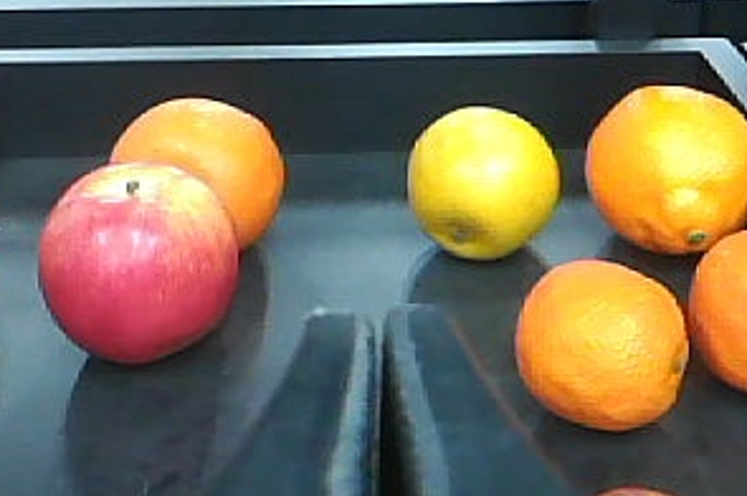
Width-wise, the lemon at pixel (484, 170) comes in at 83 millimetres.
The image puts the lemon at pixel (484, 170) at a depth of 667 millimetres.
